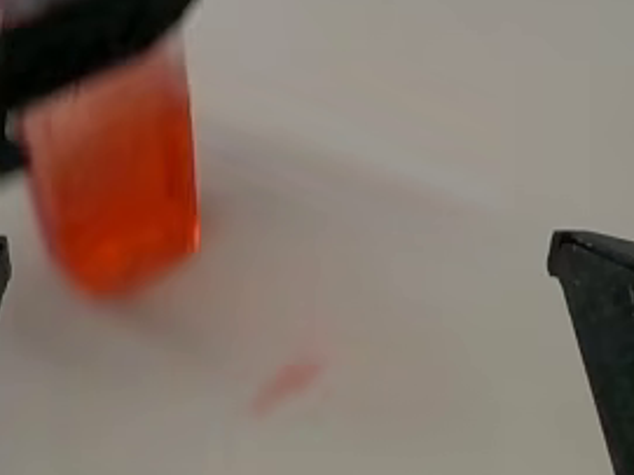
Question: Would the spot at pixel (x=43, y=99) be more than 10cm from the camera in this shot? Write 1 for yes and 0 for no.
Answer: 1

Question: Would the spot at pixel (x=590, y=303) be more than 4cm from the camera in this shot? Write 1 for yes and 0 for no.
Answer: 1

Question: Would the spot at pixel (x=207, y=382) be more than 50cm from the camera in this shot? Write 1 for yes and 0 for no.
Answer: 0

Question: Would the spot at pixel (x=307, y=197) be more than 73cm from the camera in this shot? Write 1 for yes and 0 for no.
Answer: 0

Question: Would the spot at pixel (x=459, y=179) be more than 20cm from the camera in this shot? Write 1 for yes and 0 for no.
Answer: 1

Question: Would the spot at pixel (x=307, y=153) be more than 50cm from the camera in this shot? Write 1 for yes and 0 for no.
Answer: 0

